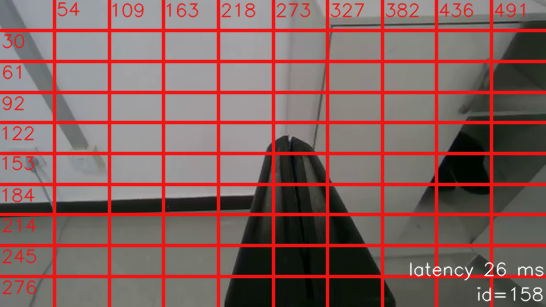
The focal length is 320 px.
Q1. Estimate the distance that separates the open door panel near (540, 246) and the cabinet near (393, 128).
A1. 485 millimetres

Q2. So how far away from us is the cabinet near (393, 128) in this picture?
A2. 483 millimetres

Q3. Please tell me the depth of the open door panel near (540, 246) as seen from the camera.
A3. 680 millimetres

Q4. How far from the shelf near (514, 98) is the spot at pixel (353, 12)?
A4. 426 millimetres

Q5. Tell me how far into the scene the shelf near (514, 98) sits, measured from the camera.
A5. 597 millimetres

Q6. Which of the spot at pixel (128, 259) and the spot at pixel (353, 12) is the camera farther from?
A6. the spot at pixel (128, 259)

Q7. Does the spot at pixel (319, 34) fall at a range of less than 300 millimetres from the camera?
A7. no

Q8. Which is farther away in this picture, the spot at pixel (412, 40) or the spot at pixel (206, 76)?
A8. the spot at pixel (206, 76)

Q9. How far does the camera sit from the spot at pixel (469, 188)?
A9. 705 millimetres

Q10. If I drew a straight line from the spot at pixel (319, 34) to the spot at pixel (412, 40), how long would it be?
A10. 108 millimetres

